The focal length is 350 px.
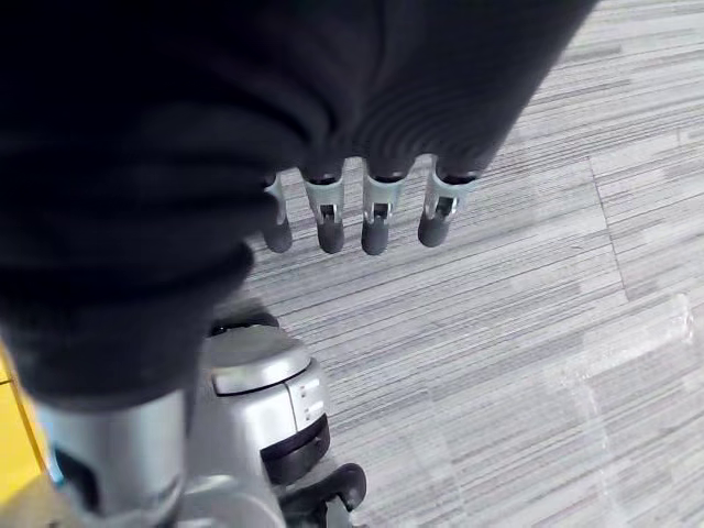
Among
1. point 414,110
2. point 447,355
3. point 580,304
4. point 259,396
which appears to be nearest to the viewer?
point 414,110

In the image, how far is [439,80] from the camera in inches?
2.40

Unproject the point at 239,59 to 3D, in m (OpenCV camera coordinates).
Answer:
(-0.013, -0.029, 0.046)

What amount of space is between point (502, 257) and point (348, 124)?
66.4 cm

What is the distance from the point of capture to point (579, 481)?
667mm

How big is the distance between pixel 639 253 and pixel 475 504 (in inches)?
23.16

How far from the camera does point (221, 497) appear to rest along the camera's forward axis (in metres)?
0.220

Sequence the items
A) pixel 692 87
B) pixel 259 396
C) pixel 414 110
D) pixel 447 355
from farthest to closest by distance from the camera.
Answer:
pixel 692 87
pixel 447 355
pixel 259 396
pixel 414 110

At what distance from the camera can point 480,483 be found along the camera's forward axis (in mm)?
635

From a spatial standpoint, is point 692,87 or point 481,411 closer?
point 481,411

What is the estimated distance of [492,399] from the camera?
0.642m

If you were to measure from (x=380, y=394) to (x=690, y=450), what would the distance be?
692 mm

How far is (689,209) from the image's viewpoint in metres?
0.724

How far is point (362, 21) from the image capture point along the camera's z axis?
1.81 inches

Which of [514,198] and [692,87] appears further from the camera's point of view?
[692,87]

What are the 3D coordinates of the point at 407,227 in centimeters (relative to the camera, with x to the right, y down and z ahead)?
(13.1, -9.6, 62.4)

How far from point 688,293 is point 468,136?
0.950 meters

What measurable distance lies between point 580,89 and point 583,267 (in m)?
0.353

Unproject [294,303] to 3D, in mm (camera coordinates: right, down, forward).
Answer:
(-69, 38, 585)

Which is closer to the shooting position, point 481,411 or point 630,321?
point 481,411

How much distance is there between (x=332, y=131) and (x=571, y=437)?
821 millimetres

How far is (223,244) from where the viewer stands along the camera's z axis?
0.069 metres

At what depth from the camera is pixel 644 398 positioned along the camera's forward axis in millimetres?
695
